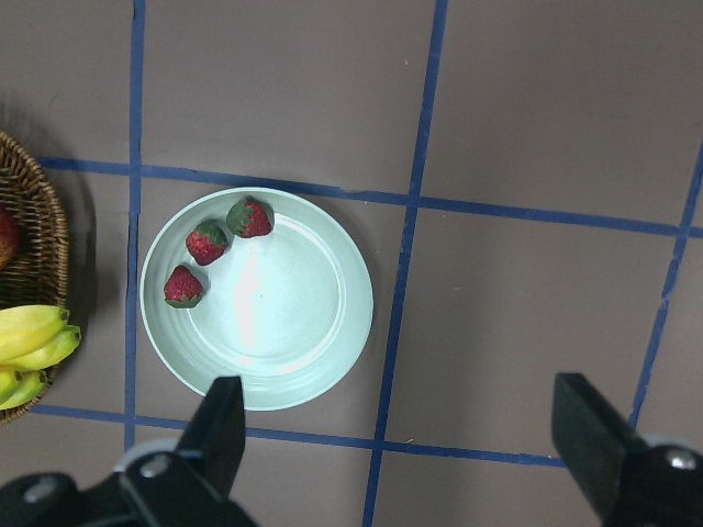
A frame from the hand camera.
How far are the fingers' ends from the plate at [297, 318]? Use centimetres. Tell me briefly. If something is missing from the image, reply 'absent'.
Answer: The gap between the jaw tips and the plate at [297, 318] is about 30.1 cm.
